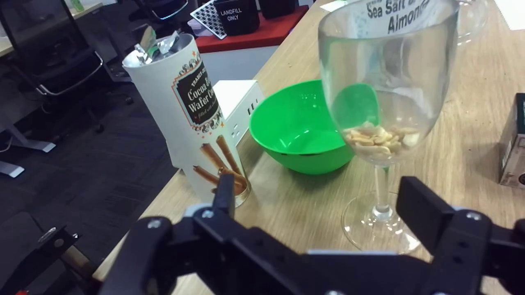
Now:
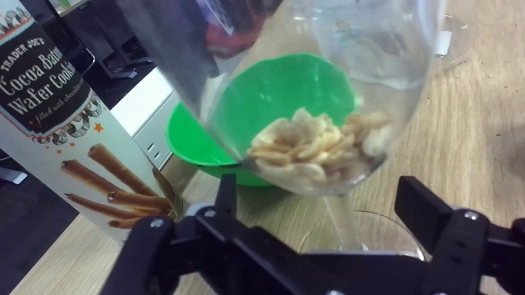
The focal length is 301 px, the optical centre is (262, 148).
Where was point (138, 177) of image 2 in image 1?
[234, 160]
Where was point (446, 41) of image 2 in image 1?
hidden
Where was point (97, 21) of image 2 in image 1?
[105, 27]
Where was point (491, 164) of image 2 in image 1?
[465, 166]
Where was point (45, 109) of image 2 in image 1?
[203, 110]
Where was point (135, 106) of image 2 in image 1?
hidden
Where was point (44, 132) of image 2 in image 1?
[199, 124]
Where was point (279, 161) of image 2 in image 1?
[367, 143]
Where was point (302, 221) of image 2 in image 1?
[343, 196]
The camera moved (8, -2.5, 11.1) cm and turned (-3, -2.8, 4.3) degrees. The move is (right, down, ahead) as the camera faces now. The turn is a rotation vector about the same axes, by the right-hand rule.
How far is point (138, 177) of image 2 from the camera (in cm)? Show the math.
Match in image 1: (234, 160)
Lens distortion: small
Without the rotation = (234, 160) rotated by (3, 2.8, -4.3) degrees = (249, 146)
Shift in x = 249 - 138 = 111 px
Pixels from centre = 249 - 262 = -13 px
Depth = (focal length * move right - pixels from centre * move ahead) / shift = (301 * 8 - (-13) * 11.1) / 111 = (2408 - (-144.3)) / 111 = 2552.3 / 111 = 23.0 cm
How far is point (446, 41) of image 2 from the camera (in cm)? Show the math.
Match in image 1: hidden, so can't triangulate
Estimated depth: about 31.0 cm
